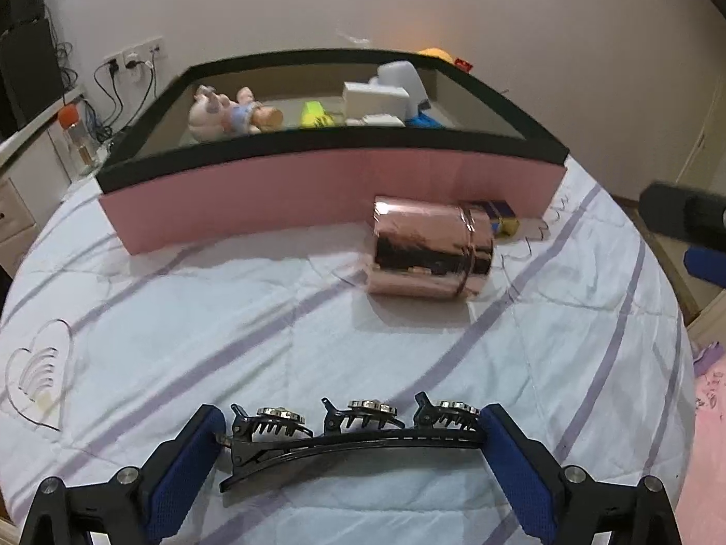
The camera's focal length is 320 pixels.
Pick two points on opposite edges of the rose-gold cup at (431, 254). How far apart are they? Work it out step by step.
Actual size ≈ 4.0 cm
Edges: (427, 297), (436, 204)
Size in pixels = √((436 - 427)² + (297 - 204)²) = 93 px
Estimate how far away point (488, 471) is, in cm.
10.5
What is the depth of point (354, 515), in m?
0.096
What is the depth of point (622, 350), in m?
0.135
